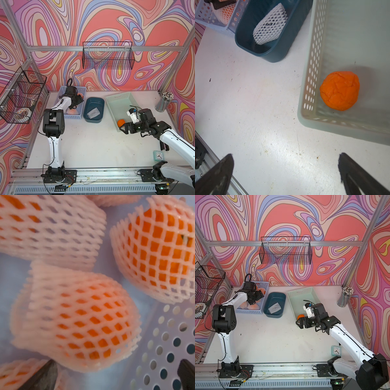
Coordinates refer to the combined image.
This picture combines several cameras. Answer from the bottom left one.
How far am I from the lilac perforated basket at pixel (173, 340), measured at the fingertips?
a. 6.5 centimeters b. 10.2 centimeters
a
